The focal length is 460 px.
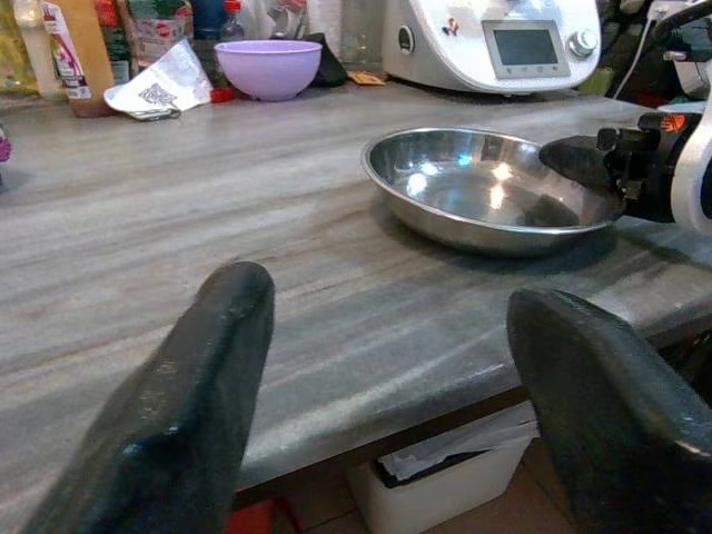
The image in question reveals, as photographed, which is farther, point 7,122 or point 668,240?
point 7,122

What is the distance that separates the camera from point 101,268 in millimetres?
235

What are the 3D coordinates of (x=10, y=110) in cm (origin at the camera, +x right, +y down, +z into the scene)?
(-40.5, -18.2, 51.7)

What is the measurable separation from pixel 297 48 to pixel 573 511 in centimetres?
67.0

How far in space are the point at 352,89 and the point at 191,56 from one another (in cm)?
22.1

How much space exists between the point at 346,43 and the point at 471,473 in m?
0.733

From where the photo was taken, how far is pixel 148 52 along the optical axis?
548 millimetres

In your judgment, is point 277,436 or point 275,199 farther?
point 275,199

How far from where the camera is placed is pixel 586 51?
60.2cm

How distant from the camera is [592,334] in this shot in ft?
0.239

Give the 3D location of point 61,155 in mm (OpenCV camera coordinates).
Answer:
(-265, -99, 395)

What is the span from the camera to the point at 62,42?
0.463 m

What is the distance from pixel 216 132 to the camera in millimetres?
461

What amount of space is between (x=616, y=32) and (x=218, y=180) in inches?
31.36

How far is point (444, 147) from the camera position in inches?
13.06

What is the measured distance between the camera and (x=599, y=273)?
23.8cm

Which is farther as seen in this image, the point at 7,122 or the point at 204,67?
the point at 204,67

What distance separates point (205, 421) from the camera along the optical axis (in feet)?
0.193

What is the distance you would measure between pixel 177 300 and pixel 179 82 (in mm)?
451

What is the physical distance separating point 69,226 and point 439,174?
0.250 m

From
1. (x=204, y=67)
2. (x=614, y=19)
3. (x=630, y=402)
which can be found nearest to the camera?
(x=630, y=402)

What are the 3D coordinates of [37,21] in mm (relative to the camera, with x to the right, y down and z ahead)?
(-344, -263, 476)

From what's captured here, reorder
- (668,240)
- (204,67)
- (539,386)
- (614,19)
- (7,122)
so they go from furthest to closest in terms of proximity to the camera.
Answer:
(614,19), (204,67), (7,122), (668,240), (539,386)
